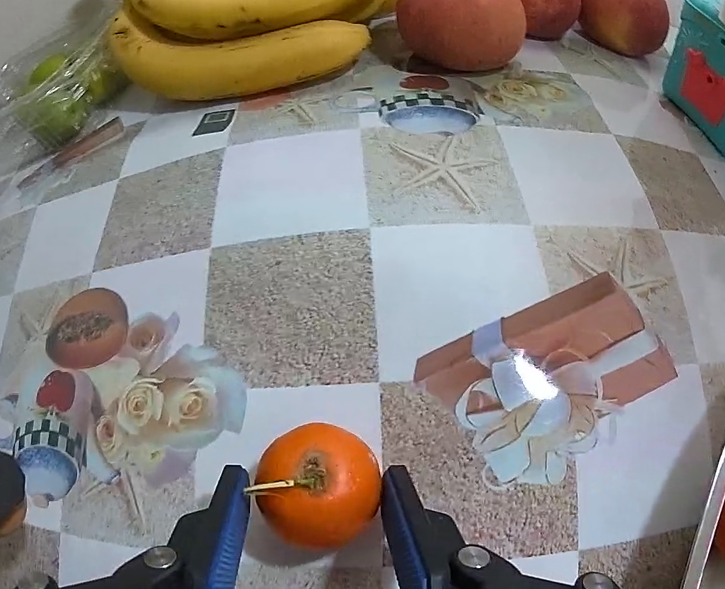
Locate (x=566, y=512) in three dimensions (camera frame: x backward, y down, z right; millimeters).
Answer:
(-113, 66, 68)

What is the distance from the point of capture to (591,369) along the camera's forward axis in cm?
13.4

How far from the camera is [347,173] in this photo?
0.593 ft

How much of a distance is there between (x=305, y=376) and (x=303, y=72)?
0.539ft

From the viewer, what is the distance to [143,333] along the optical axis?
0.516ft

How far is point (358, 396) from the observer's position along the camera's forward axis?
0.138 metres

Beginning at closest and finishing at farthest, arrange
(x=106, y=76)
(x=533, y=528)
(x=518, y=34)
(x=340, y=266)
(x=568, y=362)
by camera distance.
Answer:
1. (x=533, y=528)
2. (x=568, y=362)
3. (x=340, y=266)
4. (x=518, y=34)
5. (x=106, y=76)

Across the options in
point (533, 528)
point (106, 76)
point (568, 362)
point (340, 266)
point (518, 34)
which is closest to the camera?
point (533, 528)

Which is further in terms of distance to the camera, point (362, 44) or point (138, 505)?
point (362, 44)

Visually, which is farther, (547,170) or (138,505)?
(547,170)

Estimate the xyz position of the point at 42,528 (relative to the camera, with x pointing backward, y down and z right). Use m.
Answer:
(-0.121, 0.093, -0.134)

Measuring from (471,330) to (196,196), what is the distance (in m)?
0.134

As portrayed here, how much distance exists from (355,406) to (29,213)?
0.236m

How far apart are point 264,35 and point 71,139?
0.162m

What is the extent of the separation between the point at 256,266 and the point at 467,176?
96mm

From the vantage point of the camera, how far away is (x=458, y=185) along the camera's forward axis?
17.3 centimetres

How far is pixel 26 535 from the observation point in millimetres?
119

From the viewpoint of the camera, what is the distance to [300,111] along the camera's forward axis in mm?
207

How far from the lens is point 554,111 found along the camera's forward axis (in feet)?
0.641

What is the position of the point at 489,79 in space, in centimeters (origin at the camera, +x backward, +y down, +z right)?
(-21.2, -12.3, 7.3)

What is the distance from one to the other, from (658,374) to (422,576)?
122 millimetres

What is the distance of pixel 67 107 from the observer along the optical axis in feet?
0.713
